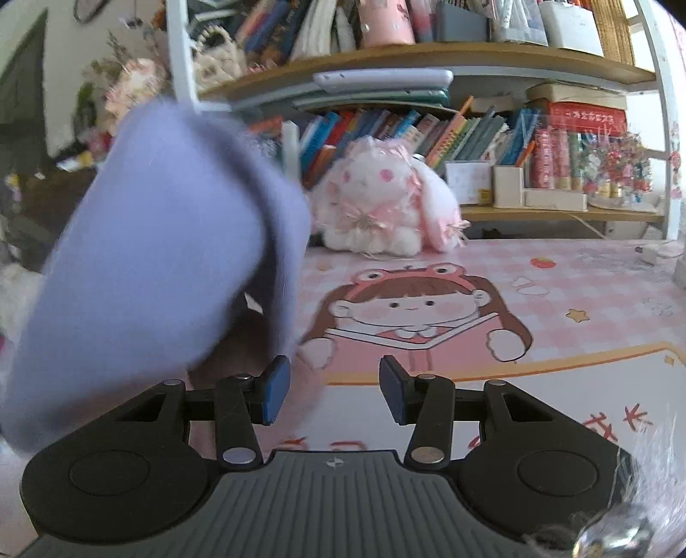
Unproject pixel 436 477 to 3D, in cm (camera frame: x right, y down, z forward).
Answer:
(1.9, 3.5, 4.9)

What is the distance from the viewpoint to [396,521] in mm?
40

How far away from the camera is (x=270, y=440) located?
178mm

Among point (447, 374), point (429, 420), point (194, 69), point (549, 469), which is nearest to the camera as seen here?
point (549, 469)

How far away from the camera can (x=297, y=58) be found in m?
0.434

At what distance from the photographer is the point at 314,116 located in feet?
1.829

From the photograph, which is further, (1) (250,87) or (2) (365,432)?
(1) (250,87)

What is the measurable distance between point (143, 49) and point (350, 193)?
874 mm

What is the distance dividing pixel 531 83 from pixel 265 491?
0.761 meters

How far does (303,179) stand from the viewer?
579mm

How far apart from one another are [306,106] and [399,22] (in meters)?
0.233

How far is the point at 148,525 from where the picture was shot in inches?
1.33

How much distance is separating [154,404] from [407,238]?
0.406 metres

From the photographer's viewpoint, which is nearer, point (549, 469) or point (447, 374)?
point (549, 469)

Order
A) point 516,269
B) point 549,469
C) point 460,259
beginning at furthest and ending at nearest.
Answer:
point 460,259
point 516,269
point 549,469

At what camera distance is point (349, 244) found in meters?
0.477

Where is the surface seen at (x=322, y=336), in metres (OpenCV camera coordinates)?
(-0.009, 0.047, 0.294)

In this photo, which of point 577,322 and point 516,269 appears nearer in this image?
point 577,322

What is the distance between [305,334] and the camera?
0.994ft

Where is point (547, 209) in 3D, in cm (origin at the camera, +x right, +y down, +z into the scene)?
(37.7, -13.4, 45.6)

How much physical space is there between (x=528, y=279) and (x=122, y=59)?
1078 millimetres

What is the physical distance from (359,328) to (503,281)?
18.3 cm

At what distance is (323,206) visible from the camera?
0.504 meters
